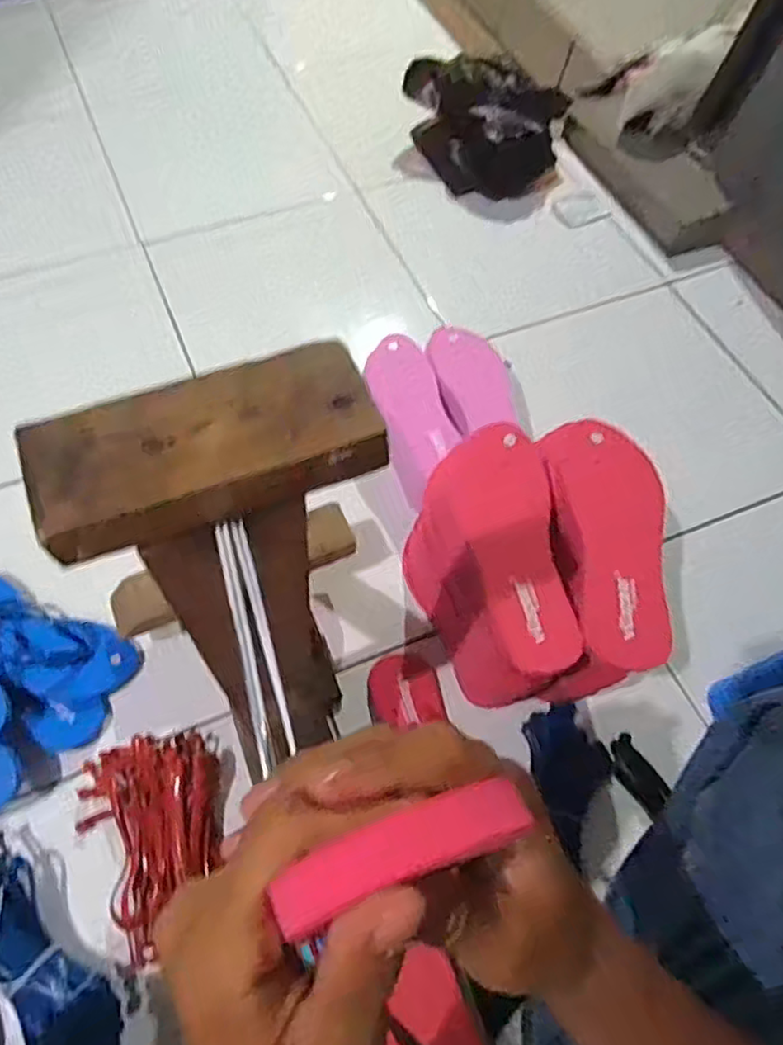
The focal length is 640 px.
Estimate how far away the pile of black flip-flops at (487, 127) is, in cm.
116.9
